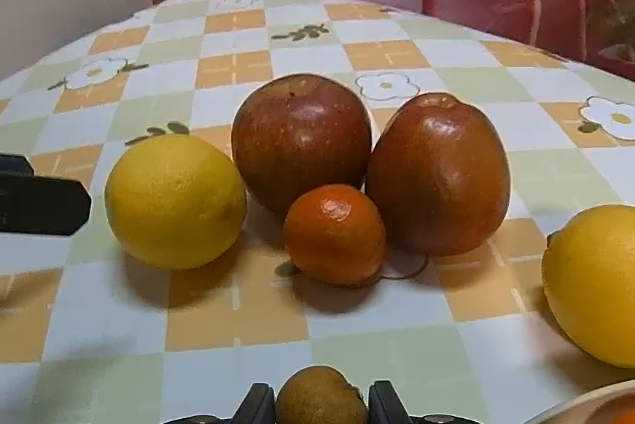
1. Does the tangerine measure wider than 2.5 cm?
Yes
2. With respect to the small brown fruit at (321, 414), where is the tangerine in depth from the camera: closer or farther?
Farther
3. Within the camera frame, is the small brown fruit at (321, 414) situated up or down from the tangerine?
Down
